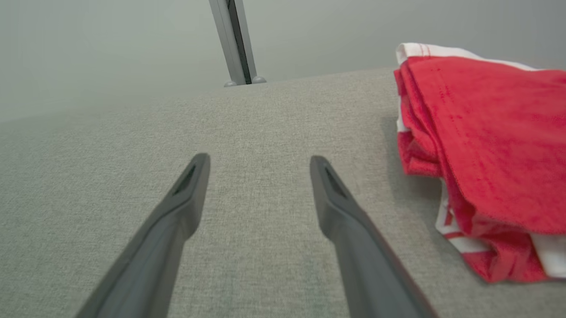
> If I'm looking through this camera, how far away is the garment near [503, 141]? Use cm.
About 14.1 centimeters.
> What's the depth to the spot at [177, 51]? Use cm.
About 60.9 centimeters.
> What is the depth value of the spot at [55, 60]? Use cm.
About 61.1 centimeters.
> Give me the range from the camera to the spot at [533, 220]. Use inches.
About 4.7 inches.
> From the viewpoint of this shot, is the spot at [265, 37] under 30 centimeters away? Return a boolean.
False
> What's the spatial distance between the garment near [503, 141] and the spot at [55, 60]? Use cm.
About 89.7 centimeters.
